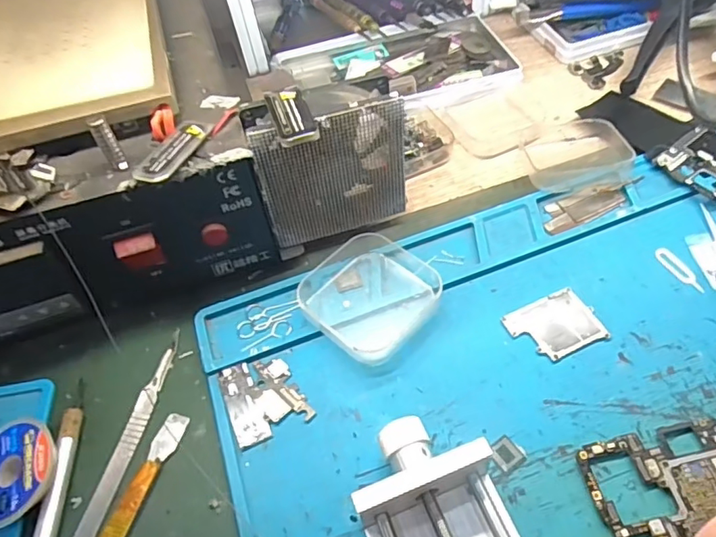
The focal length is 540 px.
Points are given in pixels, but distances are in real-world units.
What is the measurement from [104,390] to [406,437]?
163mm

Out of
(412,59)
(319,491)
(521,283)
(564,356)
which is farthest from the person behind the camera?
(412,59)

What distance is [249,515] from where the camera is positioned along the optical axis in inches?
9.26

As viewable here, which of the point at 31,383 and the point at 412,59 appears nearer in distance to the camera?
the point at 31,383

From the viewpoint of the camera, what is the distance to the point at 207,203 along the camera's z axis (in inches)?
10.42

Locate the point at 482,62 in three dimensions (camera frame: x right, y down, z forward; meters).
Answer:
(0.100, -0.166, 0.426)

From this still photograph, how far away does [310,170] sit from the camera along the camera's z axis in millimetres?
283

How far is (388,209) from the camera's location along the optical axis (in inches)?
12.60

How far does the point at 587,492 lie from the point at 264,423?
0.148 metres

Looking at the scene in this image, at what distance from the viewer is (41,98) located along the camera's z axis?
25.8 centimetres

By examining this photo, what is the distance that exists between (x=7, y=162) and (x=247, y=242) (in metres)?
0.111

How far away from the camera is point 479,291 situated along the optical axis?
29.3 centimetres

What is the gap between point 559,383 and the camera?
0.838 feet

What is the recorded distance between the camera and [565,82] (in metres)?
0.404

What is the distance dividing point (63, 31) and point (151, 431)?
0.716ft

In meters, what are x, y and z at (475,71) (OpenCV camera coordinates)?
(0.093, -0.156, 0.419)

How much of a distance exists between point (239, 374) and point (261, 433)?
35 millimetres

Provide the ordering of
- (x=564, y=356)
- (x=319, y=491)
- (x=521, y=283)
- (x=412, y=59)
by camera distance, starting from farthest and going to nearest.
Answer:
(x=412, y=59) > (x=521, y=283) > (x=564, y=356) > (x=319, y=491)

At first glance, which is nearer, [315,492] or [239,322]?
[315,492]

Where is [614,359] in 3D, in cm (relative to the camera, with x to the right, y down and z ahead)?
(12.7, 4.5, 25.9)

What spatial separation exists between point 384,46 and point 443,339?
277mm

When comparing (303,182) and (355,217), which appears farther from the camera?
(355,217)

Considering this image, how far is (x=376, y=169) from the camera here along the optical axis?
0.979ft
